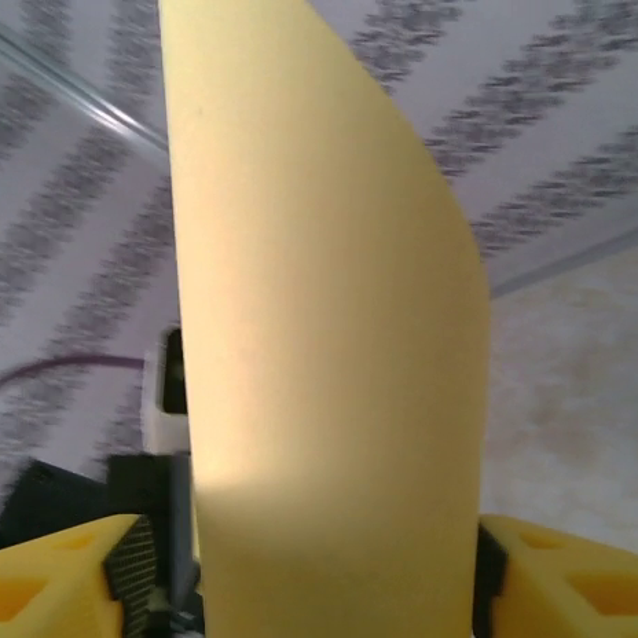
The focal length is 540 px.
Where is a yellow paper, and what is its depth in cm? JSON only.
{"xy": [333, 275], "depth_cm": 7.1}
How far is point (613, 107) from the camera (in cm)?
51.3
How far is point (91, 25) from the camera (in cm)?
72.8
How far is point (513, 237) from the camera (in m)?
0.727
